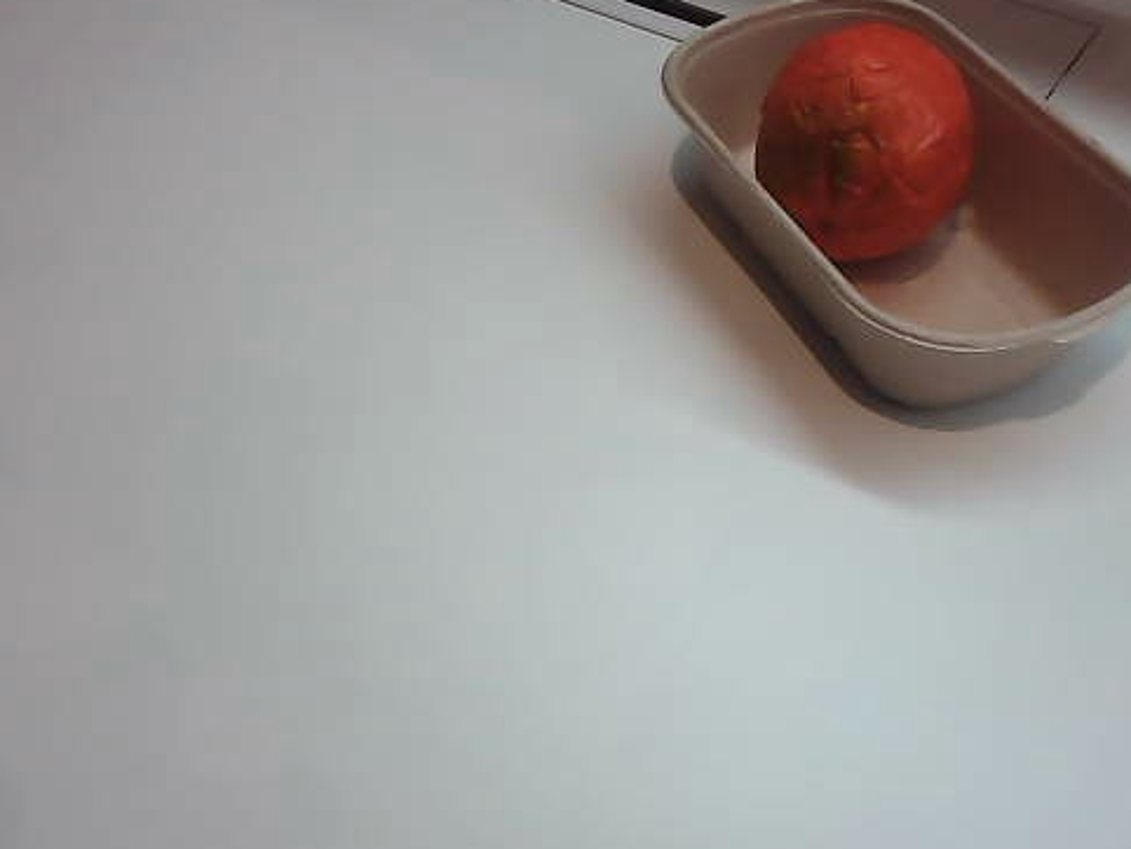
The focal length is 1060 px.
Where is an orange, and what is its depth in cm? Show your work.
Pixel: (864, 137)
Opposite edges: (790, 57), (949, 216)
Size in the image = √((949 - 790)² + (216 - 57)²) = 225 px
Real size ≈ 7.5 cm
Depth = focal length · real size / size in the image = 1060 · 7.5 / 225 = 35.3 cm
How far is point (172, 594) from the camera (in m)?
0.313
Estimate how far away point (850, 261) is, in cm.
39.1
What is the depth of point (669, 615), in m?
0.306
